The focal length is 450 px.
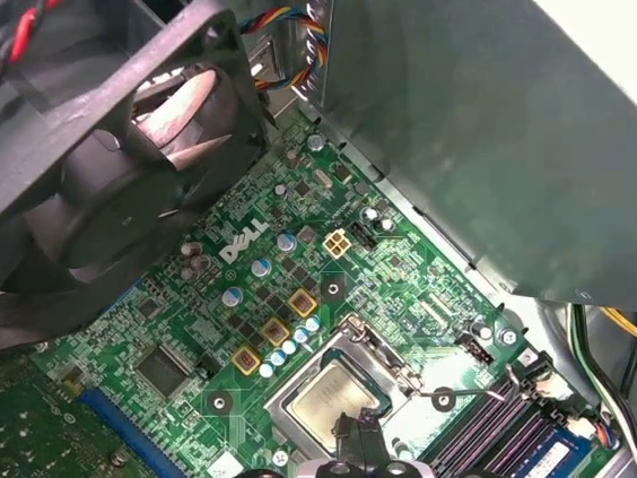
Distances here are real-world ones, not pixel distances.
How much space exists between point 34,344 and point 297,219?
120 millimetres

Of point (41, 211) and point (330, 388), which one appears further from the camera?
point (330, 388)

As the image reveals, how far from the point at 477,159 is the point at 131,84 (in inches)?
4.04

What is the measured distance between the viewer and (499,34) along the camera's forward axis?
8.9 cm

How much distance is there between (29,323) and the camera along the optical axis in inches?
5.04

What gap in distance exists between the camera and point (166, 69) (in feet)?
0.25

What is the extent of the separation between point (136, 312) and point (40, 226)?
0.394 feet

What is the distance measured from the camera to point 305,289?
0.21 m

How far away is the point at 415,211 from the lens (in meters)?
0.23

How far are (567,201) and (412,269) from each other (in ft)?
0.34

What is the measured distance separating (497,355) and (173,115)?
0.18 meters

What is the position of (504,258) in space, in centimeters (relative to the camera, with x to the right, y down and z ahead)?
(7.7, 0.8, 18.3)

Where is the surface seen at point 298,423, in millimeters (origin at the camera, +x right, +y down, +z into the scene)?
(-9, 85, 204)

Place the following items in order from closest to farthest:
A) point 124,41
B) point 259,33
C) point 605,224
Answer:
point 124,41 < point 605,224 < point 259,33

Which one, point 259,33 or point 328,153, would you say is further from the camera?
point 328,153

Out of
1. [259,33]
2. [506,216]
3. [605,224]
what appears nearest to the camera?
[605,224]

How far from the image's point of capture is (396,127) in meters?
0.17

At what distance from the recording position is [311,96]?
0.716 ft

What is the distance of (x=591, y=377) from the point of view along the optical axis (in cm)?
20.9

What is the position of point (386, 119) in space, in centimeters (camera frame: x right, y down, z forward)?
(2.6, -4.5, 16.8)

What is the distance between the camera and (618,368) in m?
0.22

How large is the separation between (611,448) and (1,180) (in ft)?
0.82
